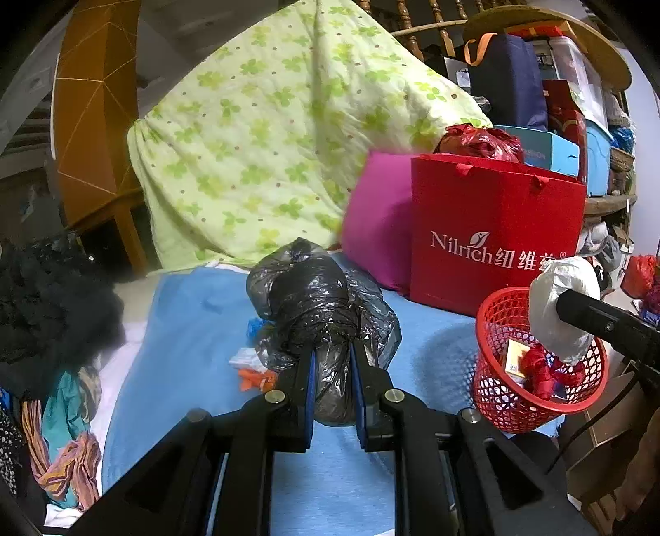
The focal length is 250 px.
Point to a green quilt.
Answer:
(264, 136)

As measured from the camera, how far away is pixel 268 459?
52mm

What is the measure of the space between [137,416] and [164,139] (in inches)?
43.79

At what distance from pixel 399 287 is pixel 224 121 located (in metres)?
1.004

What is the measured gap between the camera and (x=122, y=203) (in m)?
0.769

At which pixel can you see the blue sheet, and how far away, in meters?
(186, 330), 0.619 meters

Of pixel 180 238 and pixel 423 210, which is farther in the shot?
pixel 180 238

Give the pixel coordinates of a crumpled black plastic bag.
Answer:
(314,305)

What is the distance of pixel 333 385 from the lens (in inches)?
4.29

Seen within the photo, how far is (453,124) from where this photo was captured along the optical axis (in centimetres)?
53.4

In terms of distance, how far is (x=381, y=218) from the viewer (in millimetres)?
605

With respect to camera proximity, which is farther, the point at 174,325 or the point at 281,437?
the point at 174,325

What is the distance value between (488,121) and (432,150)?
0.223 meters

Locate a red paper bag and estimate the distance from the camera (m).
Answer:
[495, 239], 0.355 m

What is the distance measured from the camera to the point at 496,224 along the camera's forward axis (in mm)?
340

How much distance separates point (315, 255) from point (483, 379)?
30.2 cm

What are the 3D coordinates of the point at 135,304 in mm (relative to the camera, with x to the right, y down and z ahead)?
(-704, 80, 725)

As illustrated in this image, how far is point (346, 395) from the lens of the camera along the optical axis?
10.8cm

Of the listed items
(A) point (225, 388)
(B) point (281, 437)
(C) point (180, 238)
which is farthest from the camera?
(C) point (180, 238)

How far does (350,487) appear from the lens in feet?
0.817

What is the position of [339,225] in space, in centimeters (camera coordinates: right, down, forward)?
(4.6, -23.6, 104.2)
